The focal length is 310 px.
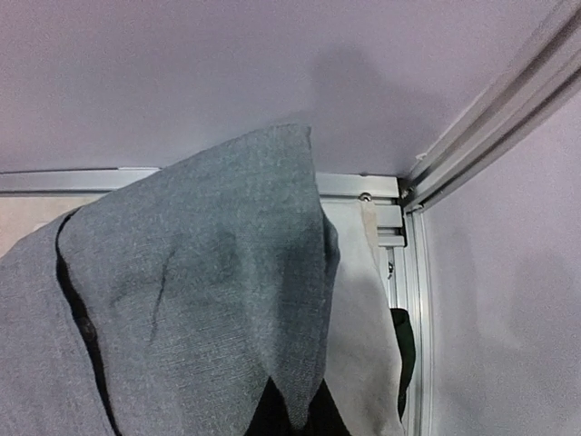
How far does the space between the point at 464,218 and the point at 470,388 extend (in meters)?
0.141

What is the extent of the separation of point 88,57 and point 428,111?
213 mm

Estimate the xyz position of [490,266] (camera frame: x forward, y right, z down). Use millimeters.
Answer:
(196, 147, 37)

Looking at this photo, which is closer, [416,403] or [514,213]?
[514,213]

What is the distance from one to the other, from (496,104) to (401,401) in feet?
0.677

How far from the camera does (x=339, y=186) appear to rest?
0.277m

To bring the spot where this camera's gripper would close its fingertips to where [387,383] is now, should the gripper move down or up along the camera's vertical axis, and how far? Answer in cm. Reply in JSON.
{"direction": "down", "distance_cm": 5.5}

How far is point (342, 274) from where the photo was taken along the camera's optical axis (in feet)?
0.643

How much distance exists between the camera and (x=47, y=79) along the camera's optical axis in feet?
0.443

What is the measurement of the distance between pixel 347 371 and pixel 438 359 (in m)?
0.121

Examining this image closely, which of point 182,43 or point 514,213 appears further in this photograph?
point 514,213

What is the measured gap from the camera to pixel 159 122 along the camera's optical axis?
193 mm

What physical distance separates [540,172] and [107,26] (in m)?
0.256

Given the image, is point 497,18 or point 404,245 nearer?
point 497,18

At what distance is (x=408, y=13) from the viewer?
0.381 feet

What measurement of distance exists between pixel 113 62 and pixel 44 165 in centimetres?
17.4

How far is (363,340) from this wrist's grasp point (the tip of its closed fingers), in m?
0.102

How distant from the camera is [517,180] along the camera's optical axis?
0.170 metres

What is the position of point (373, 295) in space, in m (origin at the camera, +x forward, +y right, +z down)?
(0.190, 0.052, 0.050)

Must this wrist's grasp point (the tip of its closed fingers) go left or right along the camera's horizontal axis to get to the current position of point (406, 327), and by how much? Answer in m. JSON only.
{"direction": "right", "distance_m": 0.076}

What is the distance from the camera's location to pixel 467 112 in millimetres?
185

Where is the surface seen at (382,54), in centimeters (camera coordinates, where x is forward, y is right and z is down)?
(14.4, 4.8, -8.6)

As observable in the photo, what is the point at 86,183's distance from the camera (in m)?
0.243

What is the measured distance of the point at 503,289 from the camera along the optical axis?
0.178 meters

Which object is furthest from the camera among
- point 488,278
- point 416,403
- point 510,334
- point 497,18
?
point 416,403

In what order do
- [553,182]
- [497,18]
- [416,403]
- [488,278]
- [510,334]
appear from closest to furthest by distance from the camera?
[497,18]
[553,182]
[510,334]
[488,278]
[416,403]

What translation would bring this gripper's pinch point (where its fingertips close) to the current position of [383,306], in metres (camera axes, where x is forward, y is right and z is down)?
(0.095, 0.058, 0.005)
